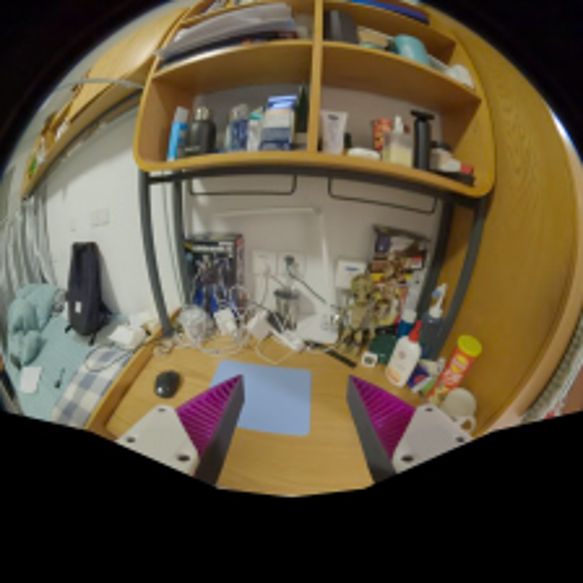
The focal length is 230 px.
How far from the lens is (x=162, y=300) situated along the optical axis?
2.110 feet

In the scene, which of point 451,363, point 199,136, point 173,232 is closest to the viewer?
point 199,136

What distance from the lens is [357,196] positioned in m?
0.630

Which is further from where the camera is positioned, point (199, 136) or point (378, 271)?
point (378, 271)

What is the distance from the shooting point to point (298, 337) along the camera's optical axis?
0.693 meters

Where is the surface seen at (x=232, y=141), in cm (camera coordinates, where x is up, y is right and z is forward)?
(32.6, -13.0, 40.9)

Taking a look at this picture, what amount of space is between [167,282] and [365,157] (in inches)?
34.67

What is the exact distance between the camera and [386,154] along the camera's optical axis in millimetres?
367

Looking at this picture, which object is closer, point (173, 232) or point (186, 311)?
point (186, 311)

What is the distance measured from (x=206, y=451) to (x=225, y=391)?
0.056 m

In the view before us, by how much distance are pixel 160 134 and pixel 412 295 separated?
0.921 metres

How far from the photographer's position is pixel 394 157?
34.7cm

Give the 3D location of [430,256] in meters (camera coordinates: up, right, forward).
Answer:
(0.117, 0.472, 0.667)

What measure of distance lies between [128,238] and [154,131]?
1.901 ft

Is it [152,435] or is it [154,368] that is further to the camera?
[154,368]

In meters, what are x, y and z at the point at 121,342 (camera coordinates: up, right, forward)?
(-0.204, -0.677, 0.692)

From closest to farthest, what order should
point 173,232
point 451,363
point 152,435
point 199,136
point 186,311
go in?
1. point 152,435
2. point 199,136
3. point 451,363
4. point 186,311
5. point 173,232

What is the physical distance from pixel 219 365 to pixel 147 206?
0.500 metres

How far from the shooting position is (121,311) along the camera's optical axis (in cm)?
101.1

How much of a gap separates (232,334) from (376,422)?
26.19 inches

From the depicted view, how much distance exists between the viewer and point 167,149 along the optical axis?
486mm

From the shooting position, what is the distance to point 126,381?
1.586 feet

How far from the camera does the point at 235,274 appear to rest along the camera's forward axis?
2.370 ft
